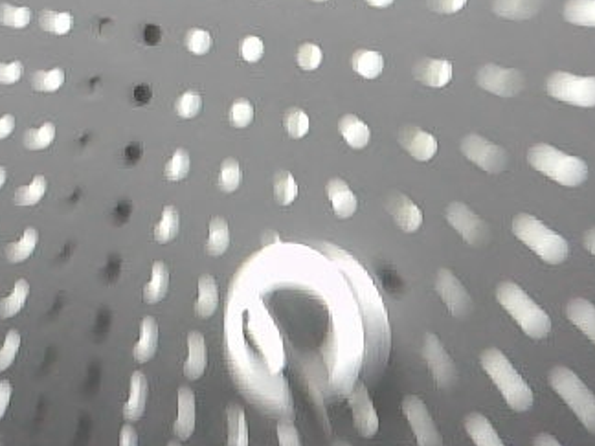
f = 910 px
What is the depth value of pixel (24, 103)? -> About 11.0in from the camera.
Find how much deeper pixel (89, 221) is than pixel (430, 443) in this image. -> Depth difference is 1.8in.
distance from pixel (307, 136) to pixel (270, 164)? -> I'd say 0.5in.
